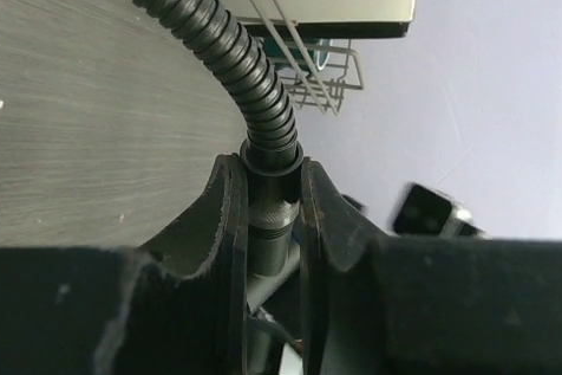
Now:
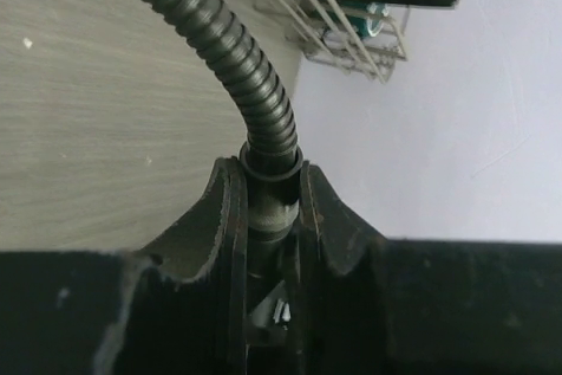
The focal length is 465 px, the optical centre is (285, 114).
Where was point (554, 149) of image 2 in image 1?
[497, 160]
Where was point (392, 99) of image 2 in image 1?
[344, 130]
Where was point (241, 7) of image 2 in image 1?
hidden
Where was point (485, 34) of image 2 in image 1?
[422, 60]
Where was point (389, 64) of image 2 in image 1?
[338, 96]
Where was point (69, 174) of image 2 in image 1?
[45, 239]
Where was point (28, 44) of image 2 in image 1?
[1, 104]
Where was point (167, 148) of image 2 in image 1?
[137, 201]
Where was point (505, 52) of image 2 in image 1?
[442, 75]
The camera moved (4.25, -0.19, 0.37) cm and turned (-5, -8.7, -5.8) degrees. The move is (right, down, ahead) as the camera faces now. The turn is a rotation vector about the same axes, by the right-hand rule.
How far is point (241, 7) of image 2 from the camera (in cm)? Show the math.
In image 1: hidden, so can't triangulate
Depth by eye ≈ 56.8 cm
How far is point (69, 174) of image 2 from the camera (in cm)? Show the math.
In image 1: (45, 239)
Lens distortion: small
With the camera's turn undone = (45, 239) rotated by (5, 8.7, 5.8) degrees = (123, 171)
Disparity in x = 123 - 69 = 54 px
Pixels from centre = 123 - 285 = -162 px
Depth = (focal length × move right - pixels from centre × move ahead) / disparity = (465 × 4.25 - (-162) × 0.37) / 54 = (1976.25 - (-59.94)) / 54 = 2036.19 / 54 = 37.7 cm
